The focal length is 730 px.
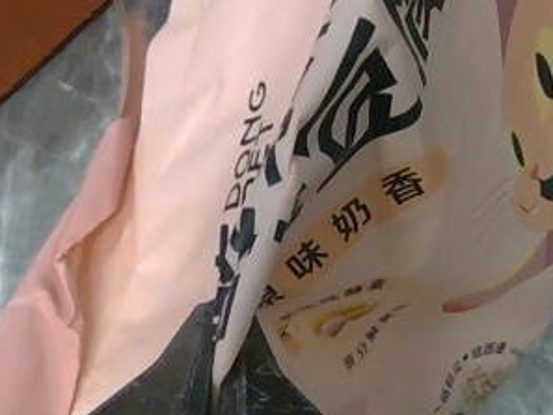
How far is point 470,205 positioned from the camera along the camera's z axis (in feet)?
0.54

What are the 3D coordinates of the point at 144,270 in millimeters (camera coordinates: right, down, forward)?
(-32, 15, 176)

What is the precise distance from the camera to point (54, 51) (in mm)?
361

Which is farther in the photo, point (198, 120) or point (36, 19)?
point (36, 19)

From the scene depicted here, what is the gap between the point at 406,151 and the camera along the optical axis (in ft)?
0.46

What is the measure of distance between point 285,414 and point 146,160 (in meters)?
0.11

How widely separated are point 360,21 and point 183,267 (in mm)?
76

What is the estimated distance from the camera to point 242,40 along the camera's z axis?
0.582 feet

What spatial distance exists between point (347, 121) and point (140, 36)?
0.25 meters

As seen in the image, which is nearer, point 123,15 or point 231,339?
point 231,339

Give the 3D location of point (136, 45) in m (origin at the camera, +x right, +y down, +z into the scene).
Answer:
(-0.067, -0.077, 0.351)

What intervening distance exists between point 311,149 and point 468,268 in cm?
7.4

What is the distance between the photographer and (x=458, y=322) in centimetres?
19.4

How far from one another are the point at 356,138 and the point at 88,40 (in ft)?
0.86

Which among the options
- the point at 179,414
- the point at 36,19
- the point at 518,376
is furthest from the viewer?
the point at 36,19

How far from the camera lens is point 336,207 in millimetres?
139

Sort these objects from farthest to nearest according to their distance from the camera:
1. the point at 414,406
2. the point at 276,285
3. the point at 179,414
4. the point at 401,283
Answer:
1. the point at 414,406
2. the point at 401,283
3. the point at 276,285
4. the point at 179,414

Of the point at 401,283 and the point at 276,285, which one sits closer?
the point at 276,285

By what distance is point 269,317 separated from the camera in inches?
5.76

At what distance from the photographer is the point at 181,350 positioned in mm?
116

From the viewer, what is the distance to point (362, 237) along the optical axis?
0.15 m

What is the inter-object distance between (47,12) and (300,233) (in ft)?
0.76

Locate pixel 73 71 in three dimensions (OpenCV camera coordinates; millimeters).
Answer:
(-99, -66, 355)
